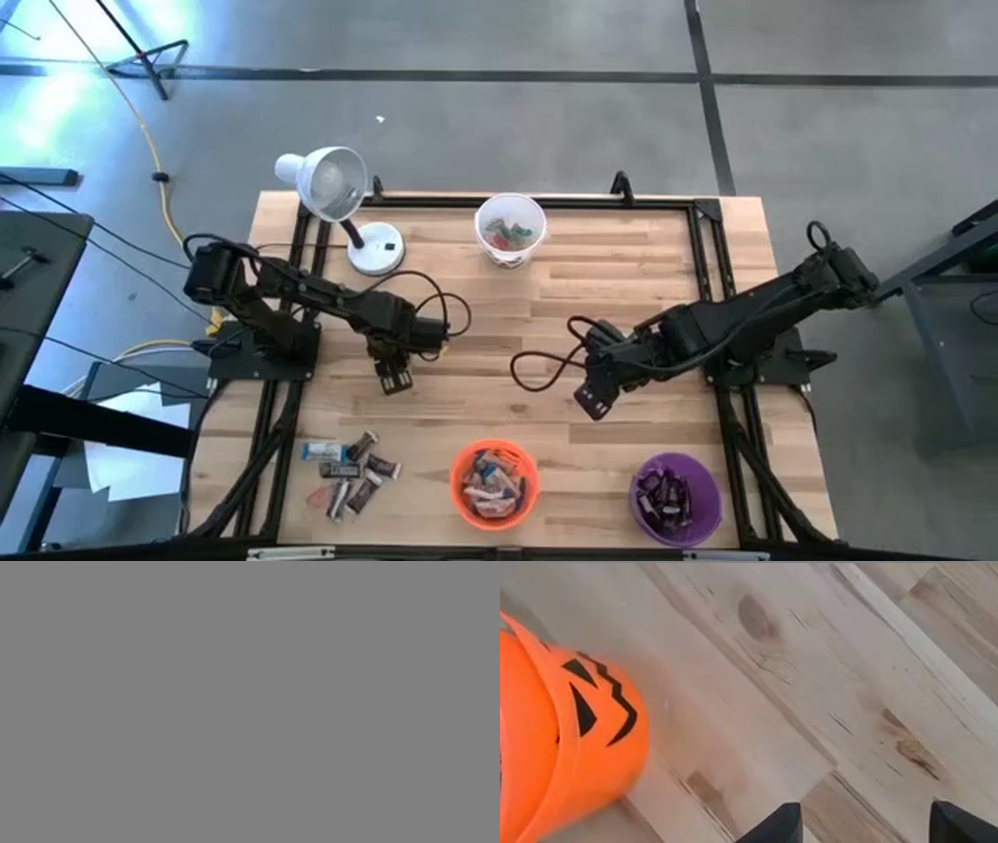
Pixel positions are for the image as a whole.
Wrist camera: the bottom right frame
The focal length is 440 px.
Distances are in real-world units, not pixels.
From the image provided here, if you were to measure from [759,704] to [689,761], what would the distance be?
65mm

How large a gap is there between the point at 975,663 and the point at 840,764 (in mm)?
97

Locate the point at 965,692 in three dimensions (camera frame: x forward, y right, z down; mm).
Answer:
(231, 120, -7)

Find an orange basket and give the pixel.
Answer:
(501, 752)

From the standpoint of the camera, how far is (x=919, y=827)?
0.792 ft

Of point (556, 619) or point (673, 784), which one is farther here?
point (556, 619)

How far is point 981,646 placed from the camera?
22.8 cm

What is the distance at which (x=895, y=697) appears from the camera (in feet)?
0.814

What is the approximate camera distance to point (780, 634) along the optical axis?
279 millimetres

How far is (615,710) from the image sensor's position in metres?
0.291

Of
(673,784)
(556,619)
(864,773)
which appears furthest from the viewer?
(556,619)

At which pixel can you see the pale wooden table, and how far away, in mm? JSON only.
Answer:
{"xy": [959, 649], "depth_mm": 233}

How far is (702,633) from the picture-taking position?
30.2cm

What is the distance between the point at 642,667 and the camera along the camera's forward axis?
1.057 ft

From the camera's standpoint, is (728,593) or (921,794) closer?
(921,794)

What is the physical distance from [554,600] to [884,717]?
0.824 feet

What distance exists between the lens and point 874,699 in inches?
9.98

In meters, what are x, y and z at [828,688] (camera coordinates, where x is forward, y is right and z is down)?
(0.266, 0.048, -0.009)

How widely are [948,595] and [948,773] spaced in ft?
0.329
